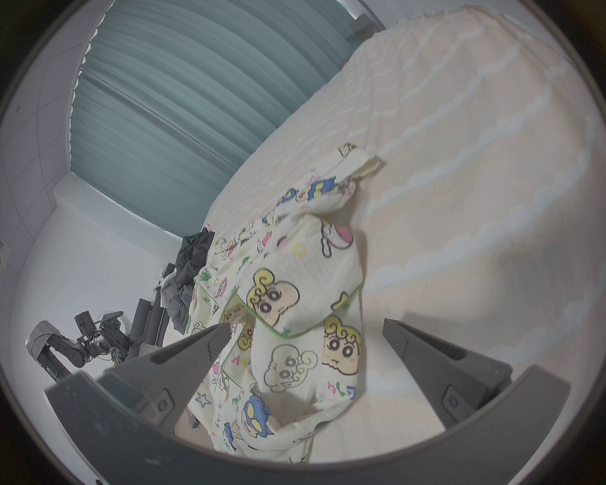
Query: Need the camera-distance difference: pixel 159,172 minus pixel 316,109. In inches, please. A rough figure will do.
Result: 36 inches
Query: Of pixel 203,314 and pixel 218,260, which lies nearer to the camera?
Result: pixel 203,314
Query: Which is nearer to us in this shot, pixel 374,342 or pixel 161,325?
Result: pixel 374,342
Query: What is the true 3D distance from pixel 316,109 to pixel 203,314 in inches? A rough figure will do.
Result: 30 inches
Query: From this vantage point, how far off is pixel 263,166 in inches? A rough figure will do.
Result: 24 inches
Query: distance pixel 161,325 and pixel 218,260
In inches, please. A rough figure will do.
Result: 89 inches
